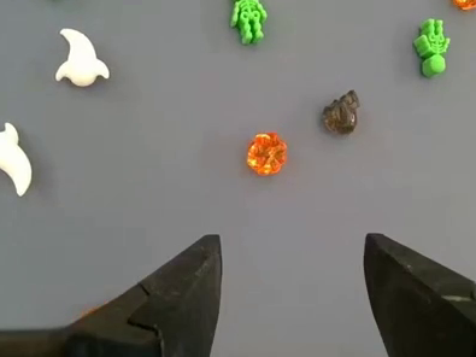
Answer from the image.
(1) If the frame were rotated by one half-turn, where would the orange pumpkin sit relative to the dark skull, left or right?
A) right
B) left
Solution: A)
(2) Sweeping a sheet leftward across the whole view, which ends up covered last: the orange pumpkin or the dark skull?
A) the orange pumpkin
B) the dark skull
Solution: A)
